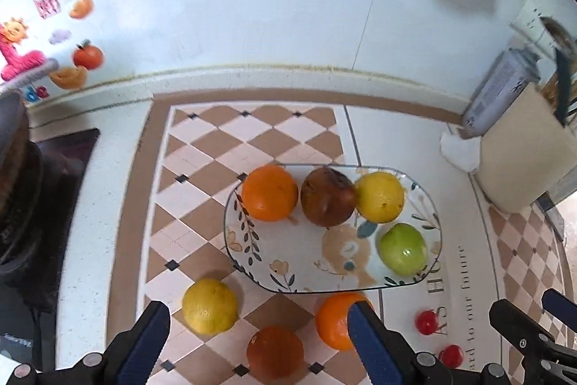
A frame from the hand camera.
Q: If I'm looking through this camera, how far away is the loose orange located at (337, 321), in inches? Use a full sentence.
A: The distance between the lens and the loose orange located at (337, 321) is 9.6 in.
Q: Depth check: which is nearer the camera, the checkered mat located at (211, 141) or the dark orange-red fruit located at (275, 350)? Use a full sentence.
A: Looking at the checkered mat located at (211, 141) and the dark orange-red fruit located at (275, 350), the camera sits closer to the dark orange-red fruit.
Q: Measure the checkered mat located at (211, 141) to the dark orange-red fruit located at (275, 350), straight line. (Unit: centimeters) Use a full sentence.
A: Measured in 3D, the distance from the checkered mat located at (211, 141) to the dark orange-red fruit located at (275, 350) is 29.3 cm.
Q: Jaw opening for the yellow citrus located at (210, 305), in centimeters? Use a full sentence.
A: In reality, the yellow citrus located at (210, 305) is 5.8 cm wide.
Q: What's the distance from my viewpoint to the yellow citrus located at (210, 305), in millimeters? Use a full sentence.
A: The yellow citrus located at (210, 305) lies at roughly 247 mm from the camera.
